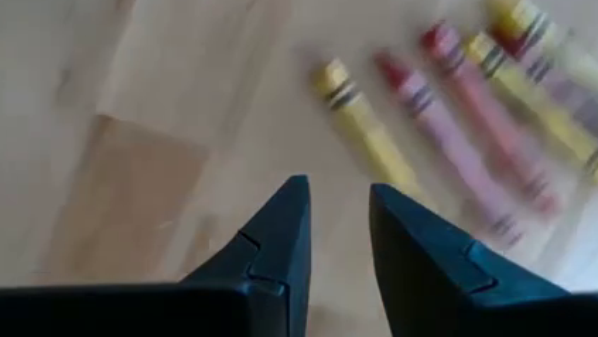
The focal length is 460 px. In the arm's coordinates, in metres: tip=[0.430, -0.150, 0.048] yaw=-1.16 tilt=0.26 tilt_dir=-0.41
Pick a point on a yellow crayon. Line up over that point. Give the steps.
Yellow crayon: pixel (361, 126)
Spot straight below the gripper: (310, 147)
Gap right in the image ≈ 0.018 m
Gap up in the image ≈ 0.006 m
Image right, in the arm's axes = (cos(yaw), sin(yaw)) = (cos(-1.16), sin(-1.16)) = (0.399, -0.917)
Image up, in the arm's axes = (-sin(yaw), cos(yaw)) = (0.917, 0.399)
Move = gap right · image right + gap up · image up = 0.018 · (0.399, -0.917) + 0.006 · (0.917, 0.399) = (0.013, -0.014) m
Goal = tip + move = (0.430, -0.150) + (0.013, -0.014) = (0.443, -0.164) m
Distance to move = √(0.013² + (-0.014)²) = 0.019 m
Already lined up (within 0.02 m)? 0.019 < 0.02, so yes
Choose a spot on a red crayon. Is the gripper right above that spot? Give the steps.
Red crayon: pixel (518, 155)
Spot straight below the gripper: (310, 147)
Gap right in the image ≈ 0.076 m
Gap up in the image ≈ -0.005 m
Image right, in the arm's axes = (cos(yaw), sin(yaw)) = (cos(-1.16), sin(-1.16)) = (0.399, -0.917)
Image up, in the arm's axes = (-sin(yaw), cos(yaw)) = (0.917, 0.399)
Move = gap right · image right + gap up · image up = 0.076 · (0.399, -0.917) + (-0.005) · (0.917, 0.399) = (0.026, -0.072) m
Goal = tip + move = (0.430, -0.150) + (0.026, -0.072) = (0.456, -0.222) m
Distance to move = √(0.026² + (-0.072)²) = 0.077 m
Lined up (within 0.02 m)? 0.077 ≥ 0.02, so no
